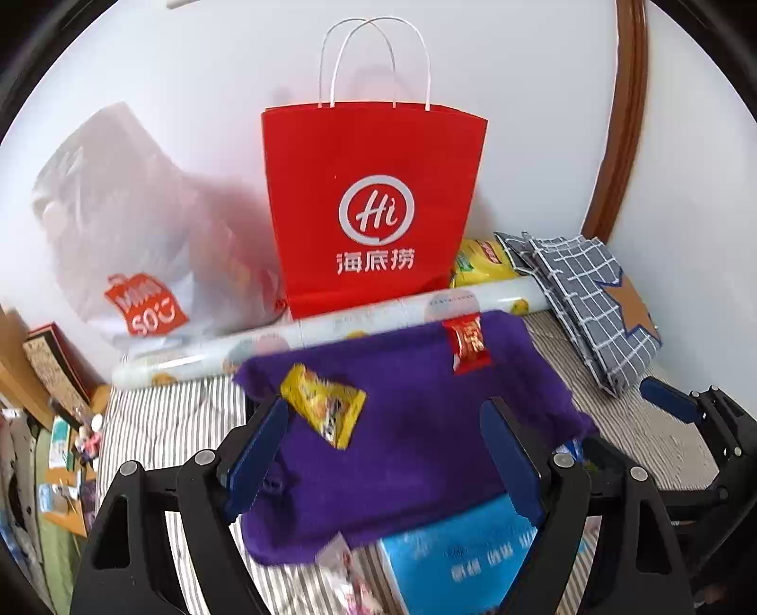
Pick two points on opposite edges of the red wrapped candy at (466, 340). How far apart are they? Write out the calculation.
Actual size ≈ 6.6 cm
Edges: (461, 317), (473, 369)
Apparent size = √((473 - 461)² + (369 - 317)²) = 53 px
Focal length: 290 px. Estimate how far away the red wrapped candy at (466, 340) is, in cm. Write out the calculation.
Distance from the camera = focal length · actual size / apparent size = 290 · 6.6 / 53 = 36.1 cm
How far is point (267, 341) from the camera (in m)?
0.301
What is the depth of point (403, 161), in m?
0.263
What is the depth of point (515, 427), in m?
0.087
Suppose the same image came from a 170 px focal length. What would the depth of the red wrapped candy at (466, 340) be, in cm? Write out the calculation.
Distance from the camera = focal length · actual size / apparent size = 170 · 6.6 / 53 = 21.2 cm
